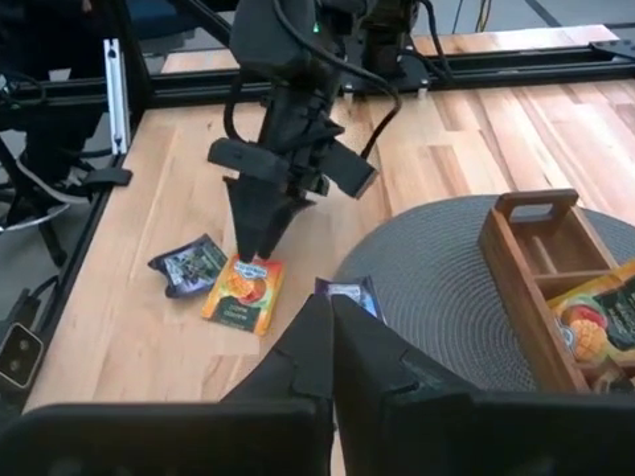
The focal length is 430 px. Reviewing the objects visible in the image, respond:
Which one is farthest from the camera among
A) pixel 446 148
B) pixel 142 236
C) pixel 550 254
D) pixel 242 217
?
pixel 446 148

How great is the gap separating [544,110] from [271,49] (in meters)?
0.461

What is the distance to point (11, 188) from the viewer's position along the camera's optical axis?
5.219 ft

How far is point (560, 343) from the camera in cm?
31.7

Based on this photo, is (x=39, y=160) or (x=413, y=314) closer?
(x=413, y=314)

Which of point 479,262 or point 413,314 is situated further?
point 479,262

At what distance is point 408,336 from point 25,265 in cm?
159.5

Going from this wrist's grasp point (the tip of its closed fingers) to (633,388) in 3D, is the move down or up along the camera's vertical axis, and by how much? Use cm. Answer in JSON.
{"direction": "down", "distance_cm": 8.2}

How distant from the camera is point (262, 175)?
308 mm

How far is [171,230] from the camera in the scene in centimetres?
46.7

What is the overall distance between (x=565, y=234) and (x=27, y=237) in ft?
5.852

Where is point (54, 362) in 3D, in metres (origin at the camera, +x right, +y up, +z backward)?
(-0.233, -0.111, -0.362)

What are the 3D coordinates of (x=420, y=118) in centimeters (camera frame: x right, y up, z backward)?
(13.9, 16.4, -59.8)

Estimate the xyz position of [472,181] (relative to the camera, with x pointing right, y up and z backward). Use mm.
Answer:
(179, 65, -509)

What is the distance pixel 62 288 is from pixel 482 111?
22.29 inches

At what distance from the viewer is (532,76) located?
642mm

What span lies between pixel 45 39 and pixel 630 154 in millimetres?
1457

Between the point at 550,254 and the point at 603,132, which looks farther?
the point at 603,132

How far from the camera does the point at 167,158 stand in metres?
0.556

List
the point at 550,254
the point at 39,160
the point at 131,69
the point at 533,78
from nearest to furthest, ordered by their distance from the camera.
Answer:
1. the point at 550,254
2. the point at 131,69
3. the point at 533,78
4. the point at 39,160

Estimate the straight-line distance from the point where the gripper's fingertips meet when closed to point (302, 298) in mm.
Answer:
298

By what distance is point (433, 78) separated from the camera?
0.639 metres

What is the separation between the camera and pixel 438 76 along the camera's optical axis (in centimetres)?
64.2

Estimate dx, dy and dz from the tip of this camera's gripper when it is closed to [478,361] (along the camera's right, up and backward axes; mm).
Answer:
(128, -82, -249)

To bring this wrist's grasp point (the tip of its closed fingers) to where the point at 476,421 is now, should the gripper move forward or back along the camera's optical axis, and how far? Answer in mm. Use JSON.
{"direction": "back", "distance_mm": 69}

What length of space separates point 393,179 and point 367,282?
16.5 centimetres

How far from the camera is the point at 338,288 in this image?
0.382 m
